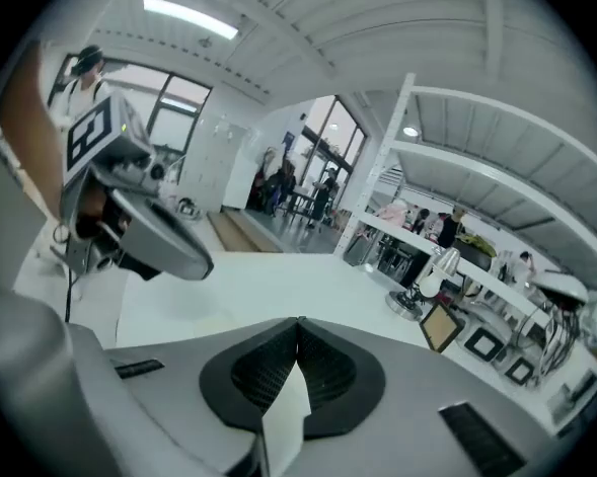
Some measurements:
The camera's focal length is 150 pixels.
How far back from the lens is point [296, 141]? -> about 3.60 m
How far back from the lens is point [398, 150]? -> about 0.63 m
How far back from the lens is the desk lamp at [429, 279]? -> about 0.28 m
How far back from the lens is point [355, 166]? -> about 5.25 m
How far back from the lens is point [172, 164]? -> about 2.43 m
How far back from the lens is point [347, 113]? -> about 4.18 m
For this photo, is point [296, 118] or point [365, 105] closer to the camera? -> point [296, 118]
